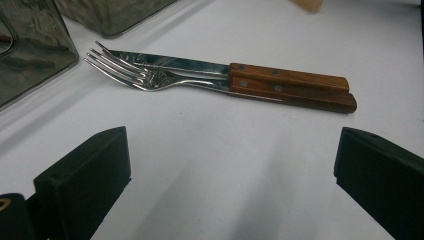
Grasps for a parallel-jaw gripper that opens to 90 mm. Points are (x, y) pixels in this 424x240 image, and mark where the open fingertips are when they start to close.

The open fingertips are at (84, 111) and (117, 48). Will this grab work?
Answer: No

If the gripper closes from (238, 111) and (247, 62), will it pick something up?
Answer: Yes

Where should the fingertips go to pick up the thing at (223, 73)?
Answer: [[227, 113], [237, 57]]

